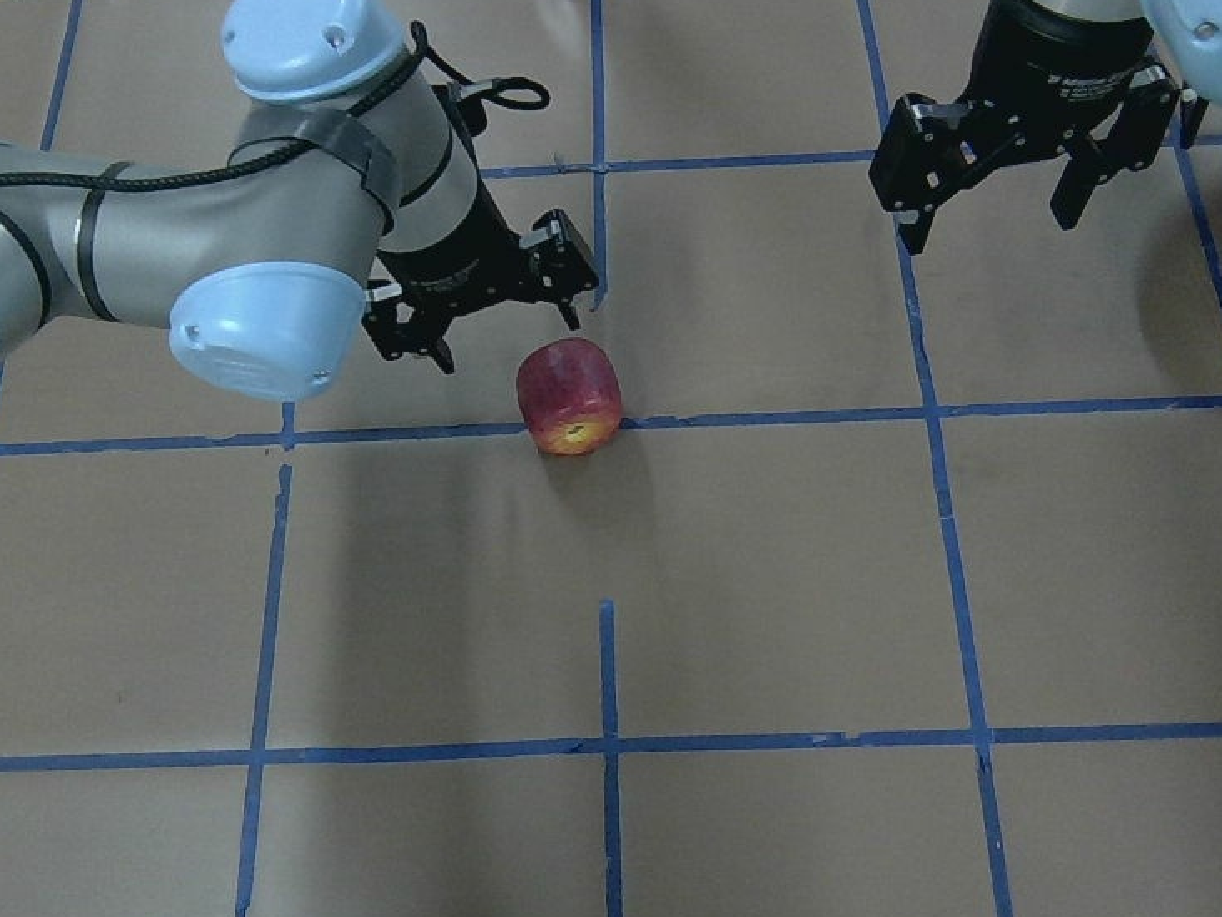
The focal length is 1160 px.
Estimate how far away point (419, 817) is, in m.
0.77
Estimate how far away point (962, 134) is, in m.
0.59
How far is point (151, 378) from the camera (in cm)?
91.6
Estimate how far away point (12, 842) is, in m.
0.78
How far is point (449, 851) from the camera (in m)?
0.77
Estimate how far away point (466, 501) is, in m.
0.86
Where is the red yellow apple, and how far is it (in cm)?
(568, 390), 82.7 cm
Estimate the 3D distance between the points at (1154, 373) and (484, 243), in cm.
53.6
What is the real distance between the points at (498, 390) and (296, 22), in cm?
41.7
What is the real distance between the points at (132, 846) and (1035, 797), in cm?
59.8
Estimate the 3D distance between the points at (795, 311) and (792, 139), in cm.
17.2
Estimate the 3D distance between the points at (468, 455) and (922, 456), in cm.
33.9
